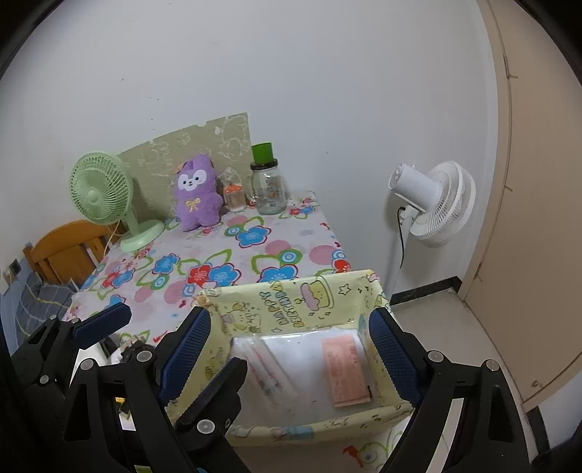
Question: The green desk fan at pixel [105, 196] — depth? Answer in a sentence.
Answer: The camera sees the green desk fan at pixel [105, 196] at a depth of 421 mm.

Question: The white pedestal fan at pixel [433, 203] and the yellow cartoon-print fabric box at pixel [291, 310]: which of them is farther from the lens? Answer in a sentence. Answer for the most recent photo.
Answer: Of the white pedestal fan at pixel [433, 203] and the yellow cartoon-print fabric box at pixel [291, 310], the one farther from the camera is the white pedestal fan.

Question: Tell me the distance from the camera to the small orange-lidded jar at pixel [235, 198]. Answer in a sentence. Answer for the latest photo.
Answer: The estimated depth of the small orange-lidded jar at pixel [235, 198] from the camera is 624 mm.

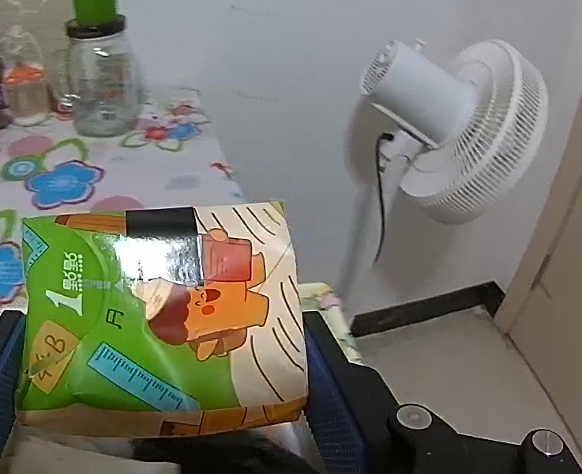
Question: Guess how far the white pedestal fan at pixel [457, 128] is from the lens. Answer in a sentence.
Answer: The scene depth at the white pedestal fan at pixel [457, 128] is 657 mm.

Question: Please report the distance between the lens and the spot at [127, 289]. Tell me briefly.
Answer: The scene depth at the spot at [127, 289] is 107 mm.

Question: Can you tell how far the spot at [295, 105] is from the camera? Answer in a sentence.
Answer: From where the picture was taken, the spot at [295, 105] is about 777 mm away.

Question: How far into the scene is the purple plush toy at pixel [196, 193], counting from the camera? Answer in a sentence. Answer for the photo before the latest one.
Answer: The purple plush toy at pixel [196, 193] has a depth from the camera of 563 mm.

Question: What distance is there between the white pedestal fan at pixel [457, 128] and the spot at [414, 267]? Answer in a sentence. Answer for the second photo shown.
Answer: Measured in 3D, the distance from the white pedestal fan at pixel [457, 128] to the spot at [414, 267] is 558 mm.

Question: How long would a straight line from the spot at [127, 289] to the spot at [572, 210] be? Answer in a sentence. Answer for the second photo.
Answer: The real-world distance between the spot at [127, 289] and the spot at [572, 210] is approximately 1183 mm.

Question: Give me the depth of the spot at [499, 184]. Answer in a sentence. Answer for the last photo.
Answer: The camera is separated from the spot at [499, 184] by 602 mm.

